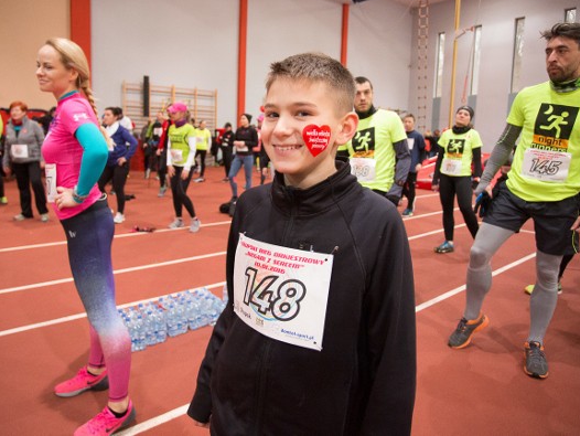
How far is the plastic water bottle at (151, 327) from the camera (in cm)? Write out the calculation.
Edges: (152, 308), (150, 345)
Physical size ≈ 28.8 cm
Size in the image = sqrt((152 - 150)^2 + (345 - 308)^2) = 37 px
Focal length ≈ 420 px
Depth = focal length * physical size / size in the image = 420 * 28.8 / 37 = 326.9 cm
